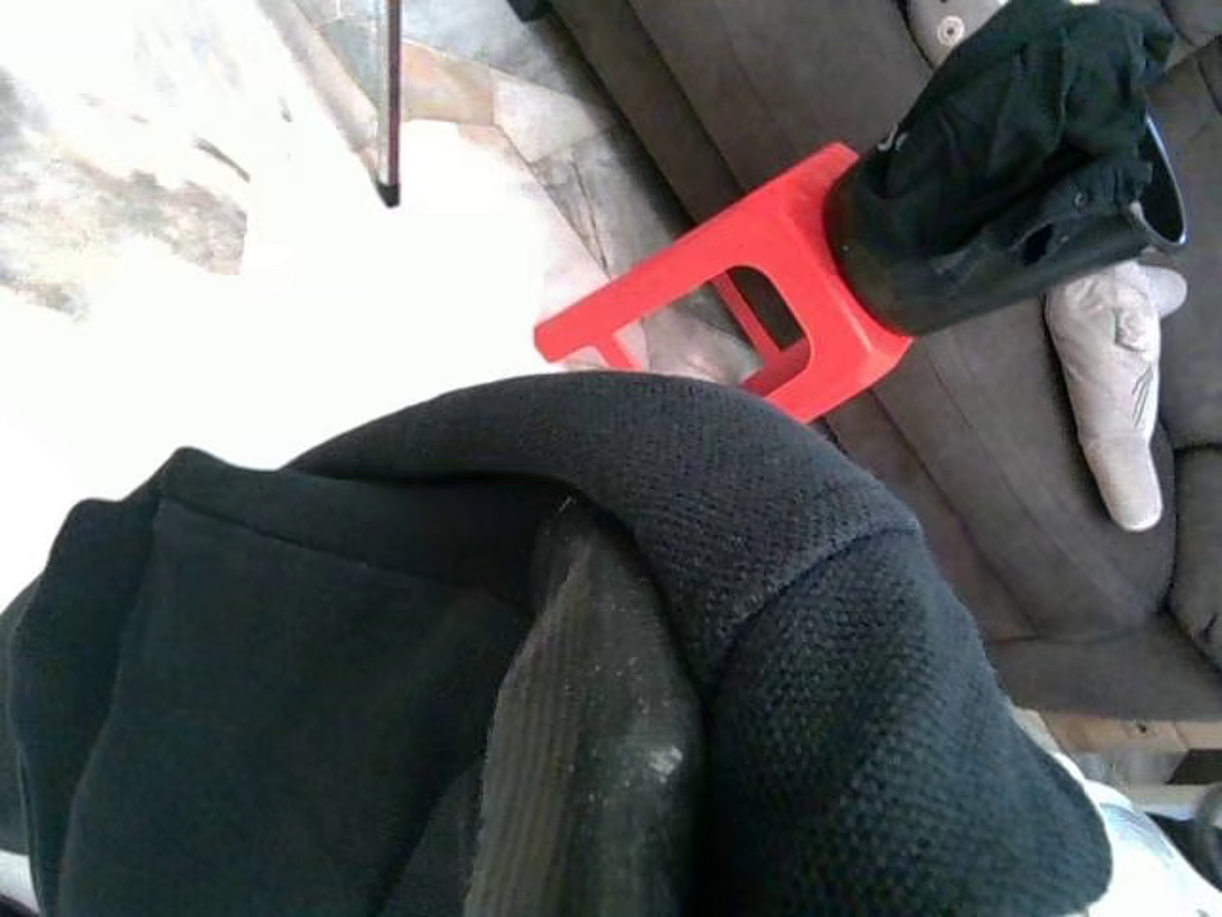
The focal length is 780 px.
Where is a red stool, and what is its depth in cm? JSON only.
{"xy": [770, 234], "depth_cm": 87.8}
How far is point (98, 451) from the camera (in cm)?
73.7
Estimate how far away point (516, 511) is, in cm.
10.0
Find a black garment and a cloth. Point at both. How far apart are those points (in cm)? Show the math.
Black garment: at (1003, 190), depth ≈ 70.1 cm
Cloth: at (1100, 316), depth ≈ 109.7 cm
Gap across the image ≈ 33.6 cm
Depth gap = 109.7 - 70.1 = 39.6 cm
Distance = √(gap across the image² + depth gap²) = √(33.6² + 39.6²) = 51.9 cm
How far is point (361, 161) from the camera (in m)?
1.003
